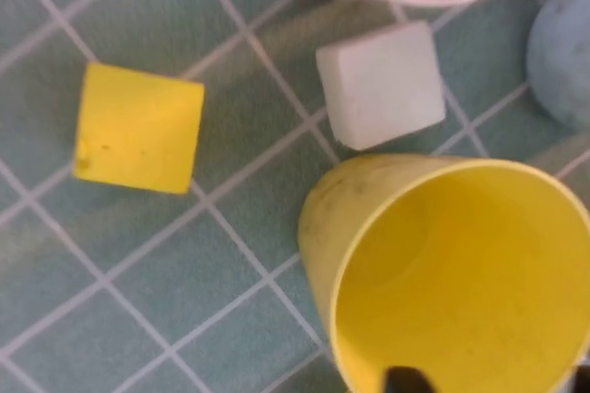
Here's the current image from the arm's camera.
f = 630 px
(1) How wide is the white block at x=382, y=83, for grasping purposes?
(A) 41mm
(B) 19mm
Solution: A
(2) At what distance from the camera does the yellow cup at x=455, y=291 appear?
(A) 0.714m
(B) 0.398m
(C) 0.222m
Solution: C
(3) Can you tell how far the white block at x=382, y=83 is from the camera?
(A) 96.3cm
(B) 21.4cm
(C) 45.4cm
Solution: B
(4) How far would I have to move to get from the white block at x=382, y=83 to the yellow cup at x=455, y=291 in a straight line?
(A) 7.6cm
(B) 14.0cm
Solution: A
